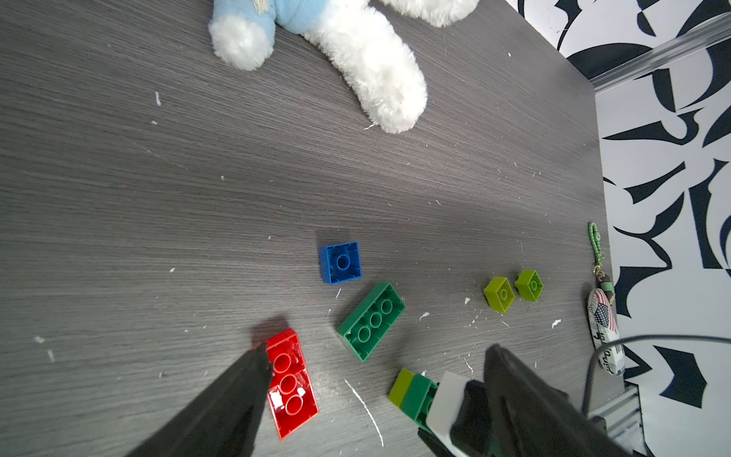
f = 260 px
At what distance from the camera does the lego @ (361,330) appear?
Roughly 0.237 m
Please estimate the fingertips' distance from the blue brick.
Roughly 0.136 m
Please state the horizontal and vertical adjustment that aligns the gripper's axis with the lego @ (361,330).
0.009 m to the left; 0.104 m down
